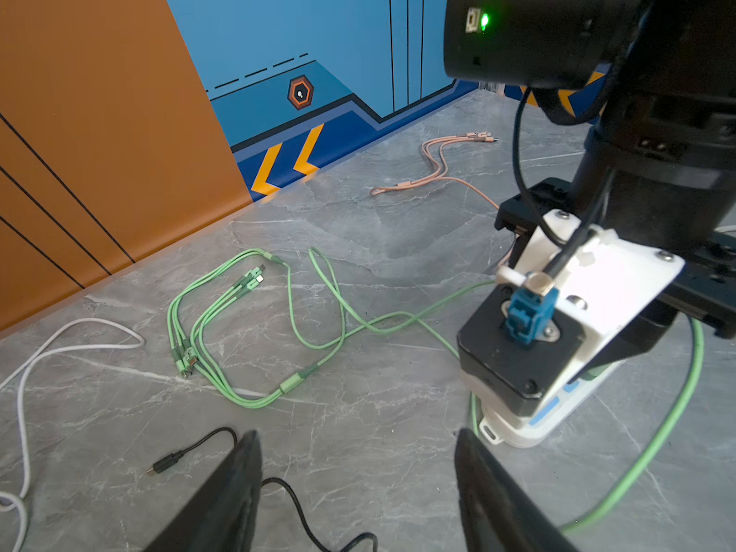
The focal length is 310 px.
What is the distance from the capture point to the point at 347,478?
25.7 cm

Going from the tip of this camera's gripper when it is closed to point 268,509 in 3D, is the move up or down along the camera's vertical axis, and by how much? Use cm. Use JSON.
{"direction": "down", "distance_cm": 12.6}

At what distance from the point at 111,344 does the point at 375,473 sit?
334 millimetres

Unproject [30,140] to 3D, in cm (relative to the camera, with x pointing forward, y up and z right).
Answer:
(33.4, 14.2, -37.8)

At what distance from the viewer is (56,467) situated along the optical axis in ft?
0.924

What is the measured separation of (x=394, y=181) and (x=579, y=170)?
1.213ft

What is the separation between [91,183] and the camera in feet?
1.273

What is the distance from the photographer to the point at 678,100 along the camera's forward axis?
0.113m

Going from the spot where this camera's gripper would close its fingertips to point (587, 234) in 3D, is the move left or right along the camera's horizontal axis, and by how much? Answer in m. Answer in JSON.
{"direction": "right", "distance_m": 0.083}

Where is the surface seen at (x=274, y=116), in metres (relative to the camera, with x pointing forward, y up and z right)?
(0.480, 0.235, -0.148)

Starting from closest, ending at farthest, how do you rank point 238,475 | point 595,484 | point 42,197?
point 238,475 → point 595,484 → point 42,197

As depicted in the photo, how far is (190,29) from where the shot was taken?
1.195 feet

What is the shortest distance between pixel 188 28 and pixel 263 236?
0.820 feet

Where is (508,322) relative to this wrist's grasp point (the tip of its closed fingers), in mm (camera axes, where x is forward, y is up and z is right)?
(7, 34, 48)

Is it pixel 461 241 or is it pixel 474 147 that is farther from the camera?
pixel 474 147

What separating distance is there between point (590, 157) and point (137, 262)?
531 mm

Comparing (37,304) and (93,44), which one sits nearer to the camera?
(93,44)

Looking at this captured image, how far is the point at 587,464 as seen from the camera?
24.9 cm

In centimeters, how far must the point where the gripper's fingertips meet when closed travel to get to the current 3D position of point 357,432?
19.9

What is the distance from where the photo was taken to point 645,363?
291 mm

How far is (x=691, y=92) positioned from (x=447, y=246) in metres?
0.295

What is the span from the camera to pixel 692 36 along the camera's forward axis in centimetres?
10.4

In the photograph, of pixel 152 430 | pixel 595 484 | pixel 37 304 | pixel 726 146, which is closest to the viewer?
pixel 726 146

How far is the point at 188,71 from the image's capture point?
0.386 metres

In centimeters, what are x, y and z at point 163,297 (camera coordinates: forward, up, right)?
(39.6, -2.6, -26.5)

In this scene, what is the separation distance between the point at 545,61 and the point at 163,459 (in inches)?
14.59

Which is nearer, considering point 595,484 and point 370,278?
point 595,484
